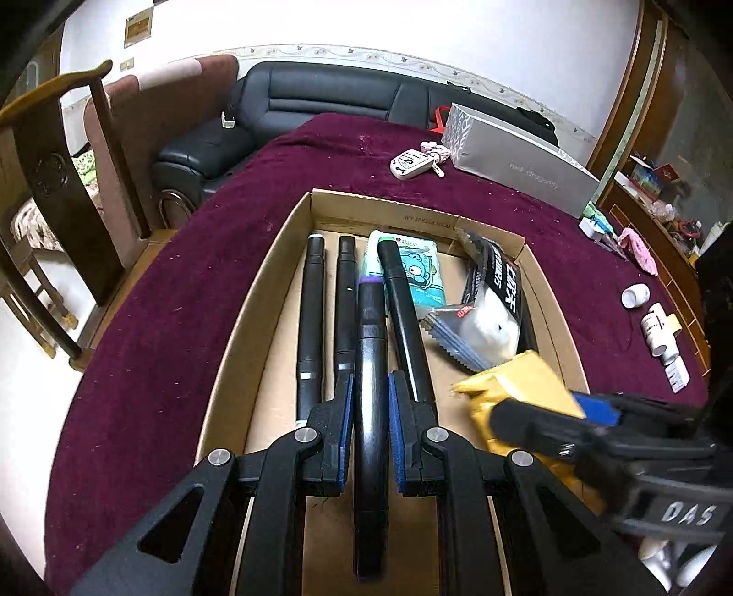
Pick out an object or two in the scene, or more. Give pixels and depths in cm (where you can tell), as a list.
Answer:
- purple band (371, 279)
- light blue tissue pack (422, 274): 18.8 cm
- white car key (412, 163): 34.1 cm
- cardboard box (283, 257): 17.1 cm
- black sofa (320, 101): 107.0 cm
- grey carton (517, 156): 36.0 cm

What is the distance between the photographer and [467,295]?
0.543ft

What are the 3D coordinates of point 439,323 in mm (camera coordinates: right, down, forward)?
(40, 7, 153)

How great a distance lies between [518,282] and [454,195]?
0.197 m

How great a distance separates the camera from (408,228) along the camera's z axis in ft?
0.743

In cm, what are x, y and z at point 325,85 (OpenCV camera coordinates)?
(-20.2, -107.3, 101.8)

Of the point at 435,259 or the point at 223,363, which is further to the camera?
the point at 435,259

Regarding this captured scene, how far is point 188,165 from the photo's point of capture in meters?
0.812

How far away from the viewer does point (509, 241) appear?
0.746 feet

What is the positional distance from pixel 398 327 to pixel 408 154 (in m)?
0.313

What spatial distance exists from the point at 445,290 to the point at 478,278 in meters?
0.052

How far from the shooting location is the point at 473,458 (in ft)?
0.219

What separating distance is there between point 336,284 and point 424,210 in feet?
0.337

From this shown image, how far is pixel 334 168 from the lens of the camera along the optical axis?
313mm

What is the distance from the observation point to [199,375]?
0.433 ft

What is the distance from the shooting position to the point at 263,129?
1077mm

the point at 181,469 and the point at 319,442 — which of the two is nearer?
the point at 319,442
